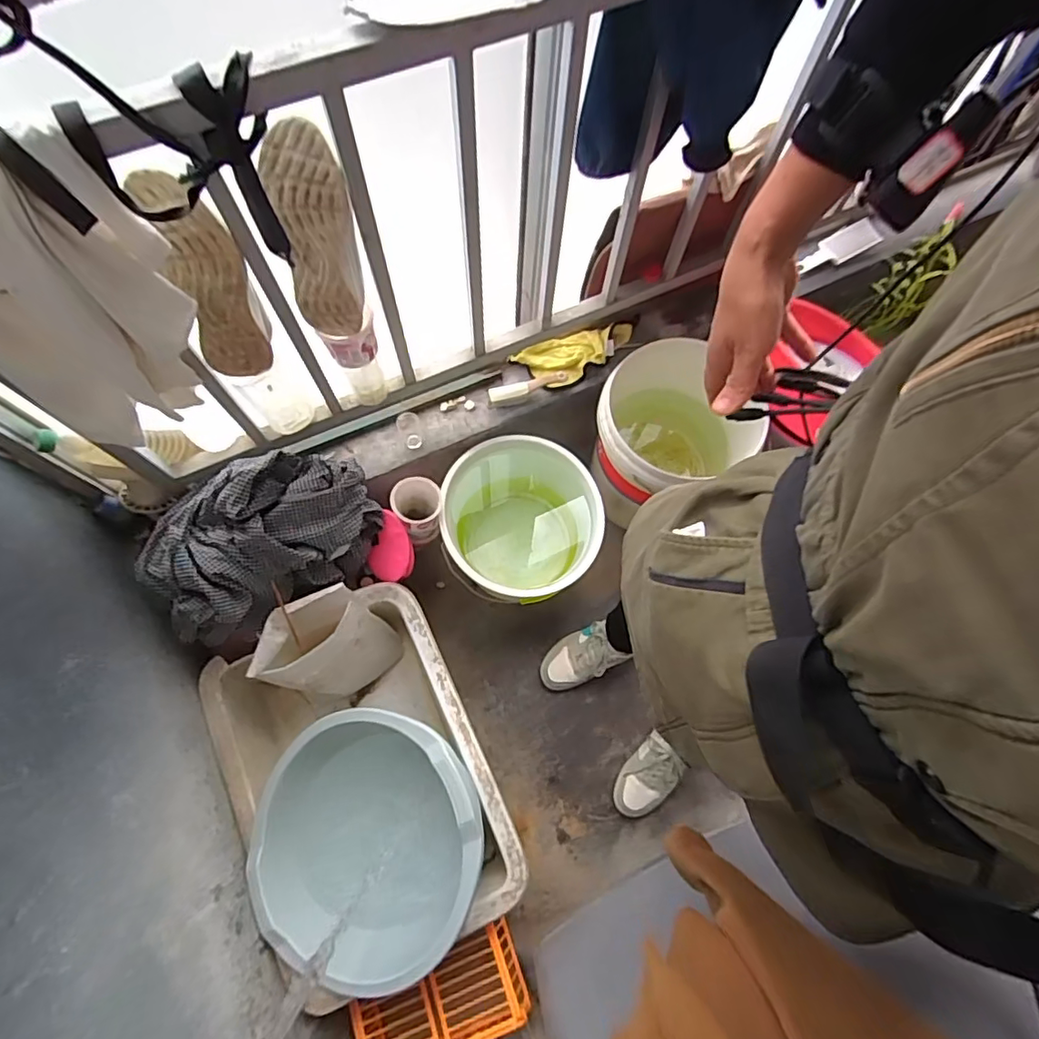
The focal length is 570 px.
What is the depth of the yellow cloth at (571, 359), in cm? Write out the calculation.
Edges: (508, 360), (632, 327)
Physical span ≈ 25.5 cm
Span in the image = √((632 - 508)² + (360 - 327)²) = 128 px
Distance from the camera = focal length × physical span / span in the image = 570 × 25.5 / 128 = 113.6 cm
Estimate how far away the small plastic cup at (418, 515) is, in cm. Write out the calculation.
Edges: (415, 476), (415, 546)
Physical span ≈ 13.1 cm
Span in the image = 546 - 476 = 70 px
Distance from the camera = focal length × physical span / span in the image = 570 × 13.1 / 70 = 106.7 cm
